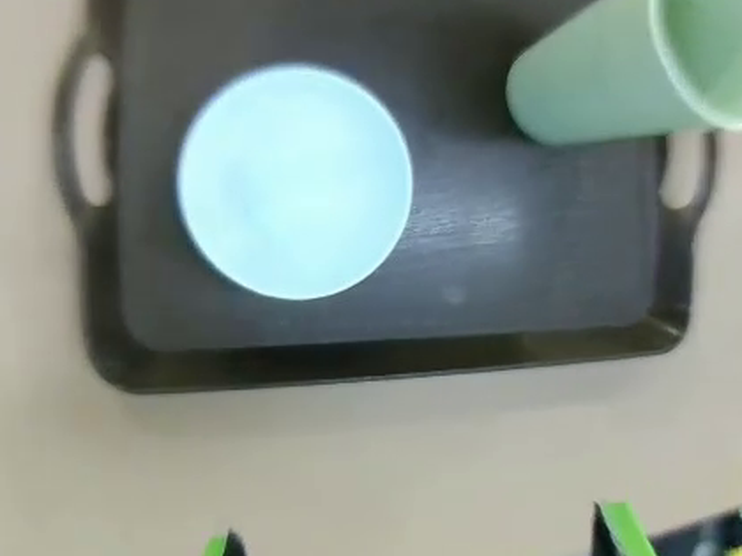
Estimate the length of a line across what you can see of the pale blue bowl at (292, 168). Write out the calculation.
Actual size ≈ 12.4 cm
Edge pixels: (177, 182), (410, 182)
Size in pixels = 410 - 177 = 233 px
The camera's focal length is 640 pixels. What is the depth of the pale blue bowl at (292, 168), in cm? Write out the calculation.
Depth = focal length * actual size / size in pixels = 640 * 12.4 / 233 = 34.1 cm
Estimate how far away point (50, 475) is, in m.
0.328
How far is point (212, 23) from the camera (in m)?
0.338
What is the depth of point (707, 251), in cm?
50.1
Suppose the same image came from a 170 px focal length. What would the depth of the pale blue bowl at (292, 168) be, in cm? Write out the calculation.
Depth = focal length * actual size / size in pixels = 170 * 12.4 / 233 = 9.0 cm
